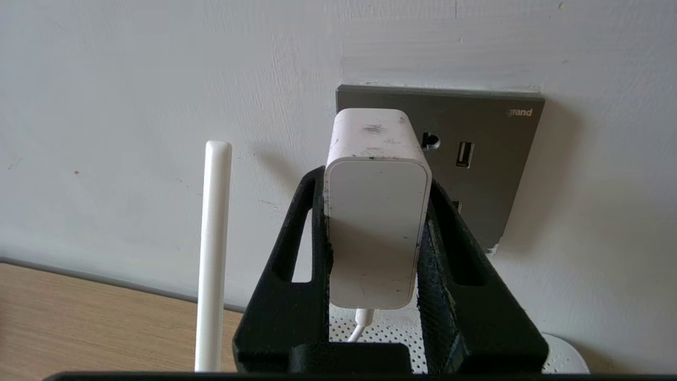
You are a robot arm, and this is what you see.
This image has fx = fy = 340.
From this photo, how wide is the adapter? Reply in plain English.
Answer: roughly 2.9cm
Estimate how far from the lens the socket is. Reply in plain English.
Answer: 14.7cm, roughly.
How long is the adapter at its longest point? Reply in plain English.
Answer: About 7.1cm.
